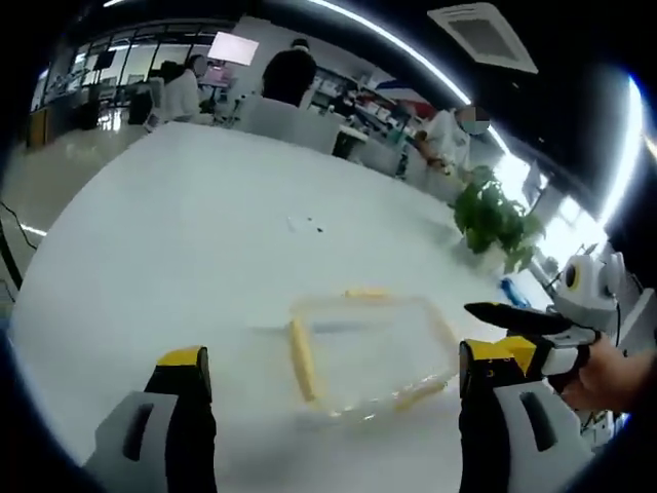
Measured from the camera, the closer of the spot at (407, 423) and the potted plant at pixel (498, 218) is the spot at (407, 423).
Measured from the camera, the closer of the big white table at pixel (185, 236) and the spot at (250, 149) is the big white table at pixel (185, 236).
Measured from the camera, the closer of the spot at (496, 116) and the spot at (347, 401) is the spot at (347, 401).
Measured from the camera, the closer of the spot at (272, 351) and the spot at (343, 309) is the spot at (272, 351).
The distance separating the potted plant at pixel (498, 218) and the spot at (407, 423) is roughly 59 cm.
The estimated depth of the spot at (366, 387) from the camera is 20 cm.
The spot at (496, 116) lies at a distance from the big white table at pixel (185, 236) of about 561 cm.
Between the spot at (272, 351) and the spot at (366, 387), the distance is 11 cm.
